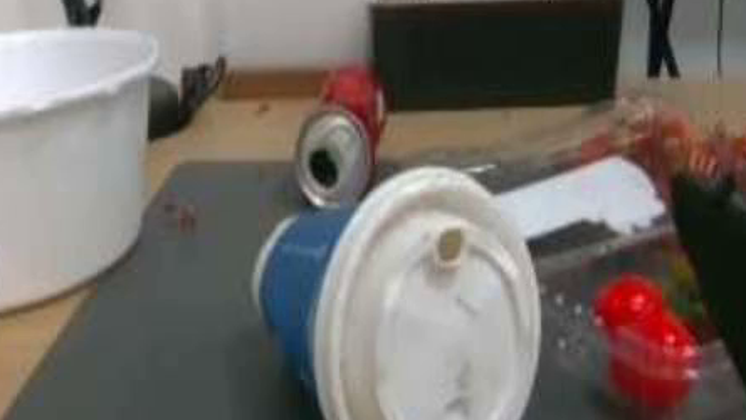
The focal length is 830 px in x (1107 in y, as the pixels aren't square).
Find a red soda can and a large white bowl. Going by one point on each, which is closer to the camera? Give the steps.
Red soda can: at (335, 162), depth ≈ 55.0 cm
Large white bowl: at (9, 136), depth ≈ 41.2 cm
Depths: 41.2 < 55.0
Closer: large white bowl
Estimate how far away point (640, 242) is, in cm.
40.7
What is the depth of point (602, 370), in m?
0.340
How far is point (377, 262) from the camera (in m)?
0.277
